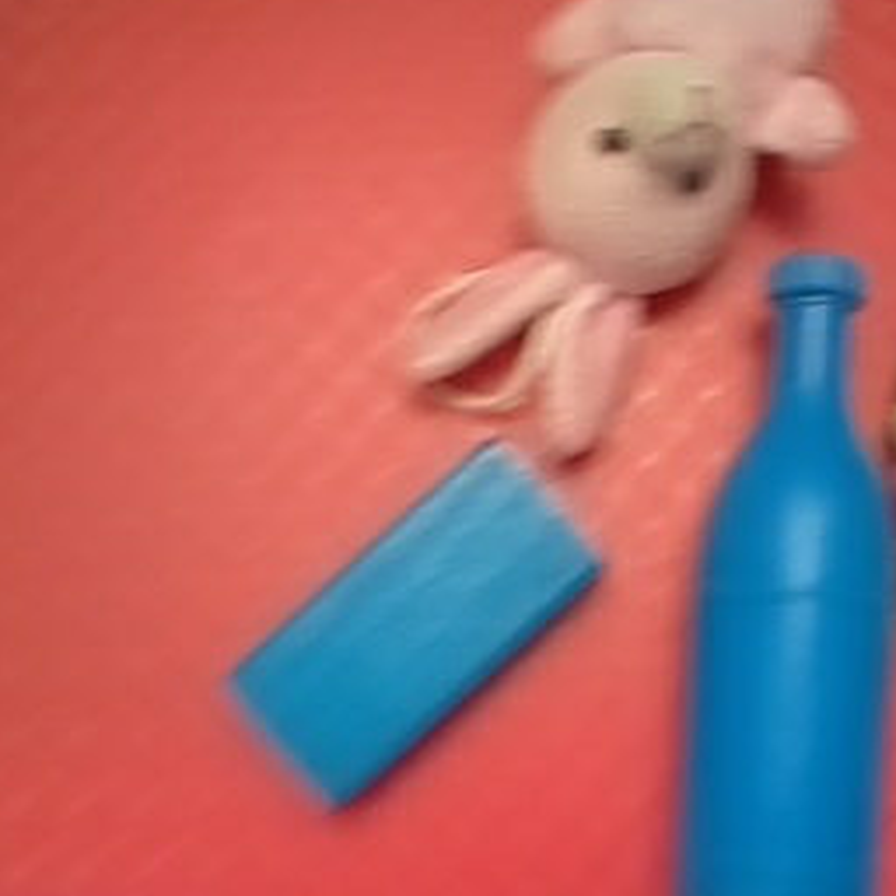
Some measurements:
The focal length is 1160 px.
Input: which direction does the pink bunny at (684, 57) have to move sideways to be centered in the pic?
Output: left
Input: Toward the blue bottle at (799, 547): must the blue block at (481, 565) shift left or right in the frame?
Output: right
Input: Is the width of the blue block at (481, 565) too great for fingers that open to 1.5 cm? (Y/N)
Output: Y
